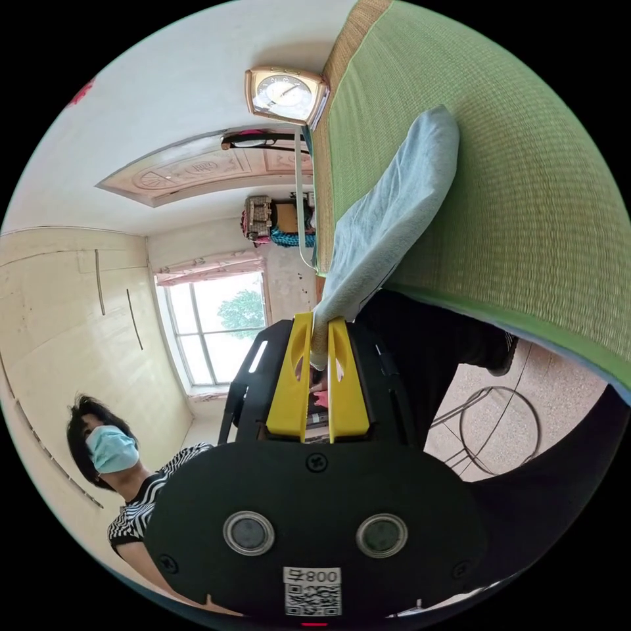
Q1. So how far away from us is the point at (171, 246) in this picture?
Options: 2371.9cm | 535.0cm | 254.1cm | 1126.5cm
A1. 254.1cm

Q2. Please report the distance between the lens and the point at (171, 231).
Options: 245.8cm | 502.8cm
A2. 245.8cm

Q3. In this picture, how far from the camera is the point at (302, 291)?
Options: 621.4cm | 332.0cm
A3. 332.0cm

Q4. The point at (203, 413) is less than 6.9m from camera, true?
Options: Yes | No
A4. Yes

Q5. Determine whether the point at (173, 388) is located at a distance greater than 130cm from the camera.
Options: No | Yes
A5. Yes

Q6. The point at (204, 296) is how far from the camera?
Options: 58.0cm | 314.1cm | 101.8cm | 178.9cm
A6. 314.1cm

